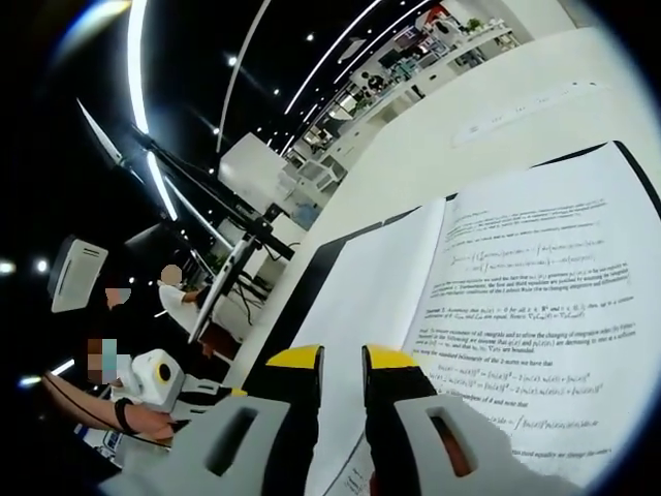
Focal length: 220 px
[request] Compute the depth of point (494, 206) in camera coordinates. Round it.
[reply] 13 cm
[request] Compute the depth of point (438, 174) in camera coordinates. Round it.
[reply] 25 cm
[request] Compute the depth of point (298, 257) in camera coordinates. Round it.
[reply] 52 cm
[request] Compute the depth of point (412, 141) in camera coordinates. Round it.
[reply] 41 cm
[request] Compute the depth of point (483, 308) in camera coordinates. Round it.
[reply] 10 cm
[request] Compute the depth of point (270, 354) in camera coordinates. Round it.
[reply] 30 cm
